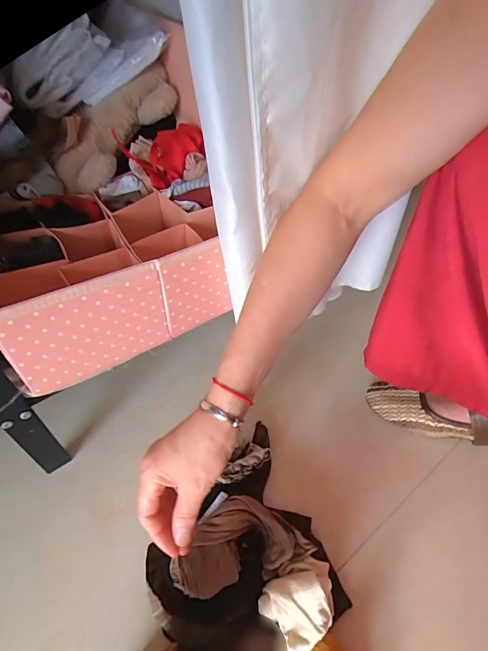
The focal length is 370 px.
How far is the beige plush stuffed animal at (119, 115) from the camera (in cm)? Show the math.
Endpoints: (55, 170), (178, 94)
True span ≈ 19.1 cm
Span in pixels = √((178 − 55)² + (170 − 94)²) = 145 px
Distance from the camera = focal length × true span ÷ span in pixels = 370 × 19.1 ÷ 145 = 48.7 cm
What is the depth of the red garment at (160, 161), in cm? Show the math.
Endpoints: (118, 147), (203, 135)
True span ≈ 11.0 cm
Span in pixels = √((203 − 118)² + (147 − 135)²) = 86 px
Distance from the camera = focal length × true span ÷ span in pixels = 370 × 11.0 ÷ 86 = 47.3 cm
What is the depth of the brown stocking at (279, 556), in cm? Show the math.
Endpoints: (170, 575), (314, 545)
True span ≈ 14.9 cm
Span in pixels = √((314 − 170)² + (575 − 545)²) = 147 px
Distance from the camera = focal length × true span ÷ span in pixels = 370 × 14.9 ÷ 147 = 37.5 cm
